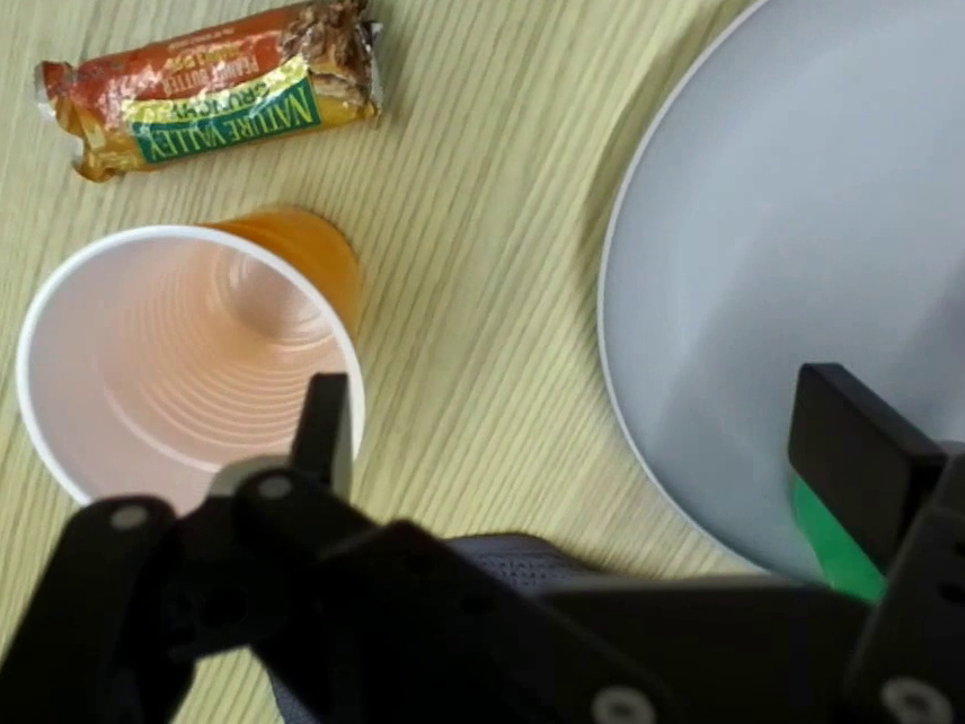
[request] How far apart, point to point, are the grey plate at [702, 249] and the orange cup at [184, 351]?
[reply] 195 mm
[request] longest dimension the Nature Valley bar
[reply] 117 mm
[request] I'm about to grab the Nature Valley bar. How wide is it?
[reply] 40 mm
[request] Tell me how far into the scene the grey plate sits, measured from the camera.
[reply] 310 mm
